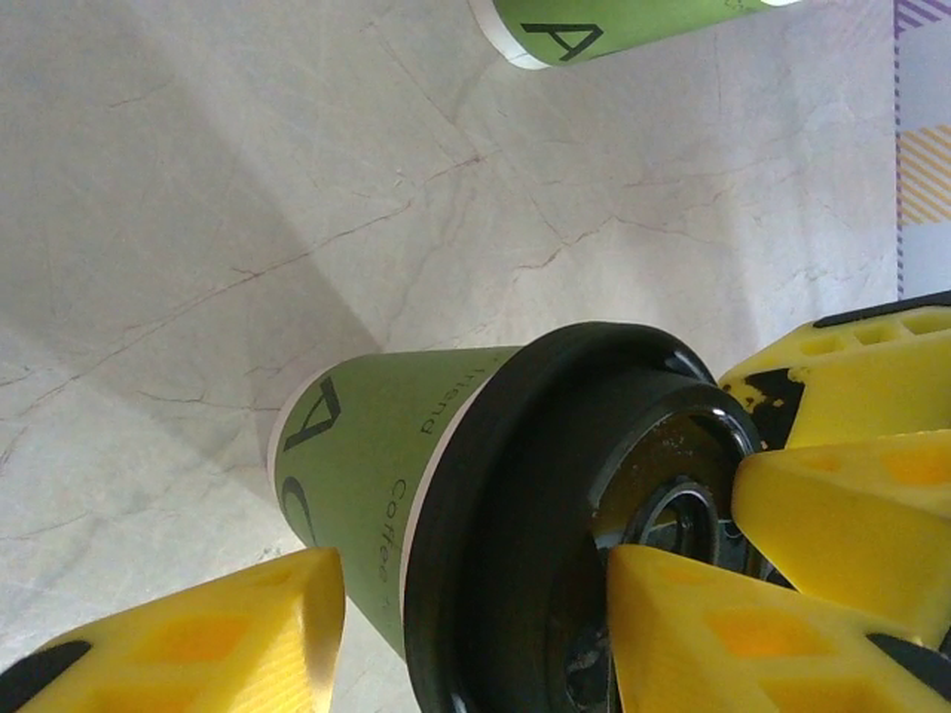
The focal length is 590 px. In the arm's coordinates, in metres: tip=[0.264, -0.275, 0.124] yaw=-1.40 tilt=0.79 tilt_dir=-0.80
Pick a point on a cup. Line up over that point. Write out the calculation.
Cup: pixel (372, 446)
Spot straight below the gripper: (472, 579)
Offset right in the image ≈ 0.006 m, after correcting for the viewing angle (in raw pixels, the point is left of the landing spot)
Offset up in the image ≈ 0.015 m
Image right, in the arm's axes = (cos(yaw), sin(yaw)) = (cos(-1.40), sin(-1.40)) = (0.170, -0.985)
Image up, in the arm's axes = (-sin(yaw), cos(yaw)) = (0.985, 0.170)
Move = offset right × image right + offset up × image up = 0.006 × (0.170, -0.985) + 0.015 × (0.985, 0.170) = (0.016, -0.003) m
Target = tip + move = (0.264, -0.275) + (0.016, -0.003) = (0.280, -0.278) m
Distance to move = √(0.016² + (-0.003)²) = 0.016 m
Lined up before moving (within 0.02 m)? 0.016 < 0.02, so yes
